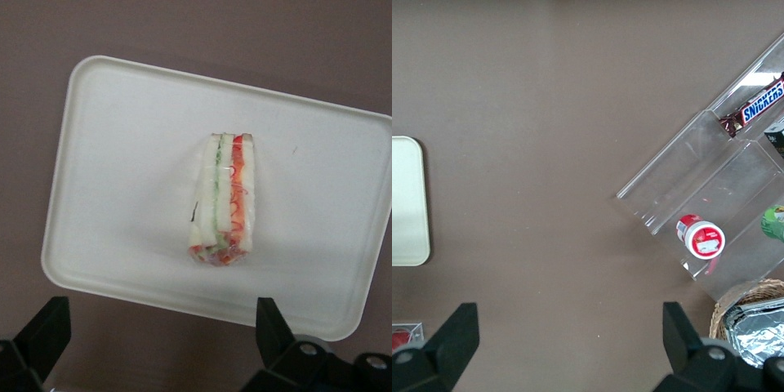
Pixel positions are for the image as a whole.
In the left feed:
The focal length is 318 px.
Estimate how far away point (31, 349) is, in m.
0.11
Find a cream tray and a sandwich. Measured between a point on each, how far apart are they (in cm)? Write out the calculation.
Cream tray: at (122, 139), depth ≈ 35.5 cm
Sandwich: at (222, 200), depth ≈ 30.7 cm
Gap across the image ≈ 12.7 cm
Depth gap = 35.5 - 30.7 = 4.8 cm
Straight-line distance = sqrt(gap across the image^2 + depth gap^2) = sqrt(12.7^2 + 4.8^2) = 13.6 cm
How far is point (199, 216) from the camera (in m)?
0.31
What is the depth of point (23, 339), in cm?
11.3
